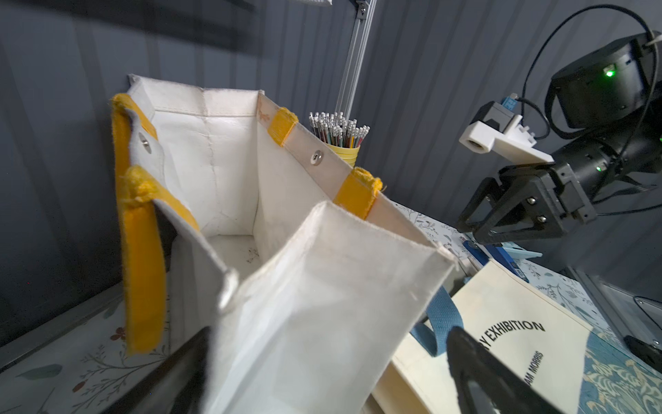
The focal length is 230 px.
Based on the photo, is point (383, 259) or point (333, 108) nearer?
point (383, 259)

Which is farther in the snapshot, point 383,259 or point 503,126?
point 503,126

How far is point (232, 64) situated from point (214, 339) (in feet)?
1.195

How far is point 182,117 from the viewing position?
9.89 inches

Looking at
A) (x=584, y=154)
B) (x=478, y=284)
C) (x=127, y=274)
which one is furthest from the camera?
(x=478, y=284)

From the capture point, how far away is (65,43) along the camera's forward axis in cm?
19.2

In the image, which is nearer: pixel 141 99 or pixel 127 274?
pixel 127 274

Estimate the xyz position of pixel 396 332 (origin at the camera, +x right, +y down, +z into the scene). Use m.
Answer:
(0.033, 0.060, 0.119)

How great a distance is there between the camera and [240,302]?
7.4 centimetres

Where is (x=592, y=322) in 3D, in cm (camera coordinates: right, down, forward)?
(52.2, 21.5, 46.1)

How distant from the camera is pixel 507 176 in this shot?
27.9cm

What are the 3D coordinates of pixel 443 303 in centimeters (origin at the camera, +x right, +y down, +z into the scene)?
(14.1, 11.3, 29.2)

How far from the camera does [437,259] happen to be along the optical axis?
105 mm

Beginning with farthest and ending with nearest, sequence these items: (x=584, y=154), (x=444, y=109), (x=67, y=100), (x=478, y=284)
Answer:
(x=444, y=109) > (x=478, y=284) > (x=584, y=154) > (x=67, y=100)

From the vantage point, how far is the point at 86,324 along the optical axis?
0.247 m

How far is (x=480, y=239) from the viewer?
0.860 feet

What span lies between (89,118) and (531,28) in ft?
2.531

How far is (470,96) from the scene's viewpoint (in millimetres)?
584

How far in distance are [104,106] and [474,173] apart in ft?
2.434

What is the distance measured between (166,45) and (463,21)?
0.619m

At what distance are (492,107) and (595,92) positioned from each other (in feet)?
0.279

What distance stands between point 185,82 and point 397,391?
1.290 feet

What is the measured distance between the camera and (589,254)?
0.594 meters
